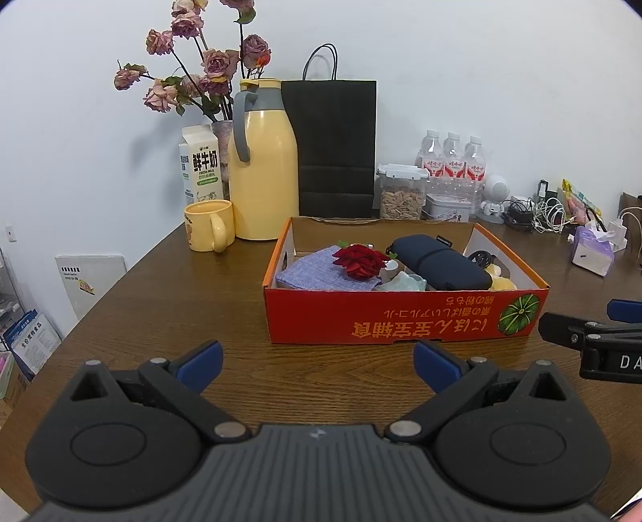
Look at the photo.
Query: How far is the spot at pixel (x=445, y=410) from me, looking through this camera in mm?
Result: ~65 millimeters
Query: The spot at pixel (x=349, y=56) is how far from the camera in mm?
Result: ~615 millimeters
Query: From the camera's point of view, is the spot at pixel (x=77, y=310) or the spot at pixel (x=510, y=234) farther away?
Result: the spot at pixel (x=77, y=310)
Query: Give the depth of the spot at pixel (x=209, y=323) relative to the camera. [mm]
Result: ~347 millimeters
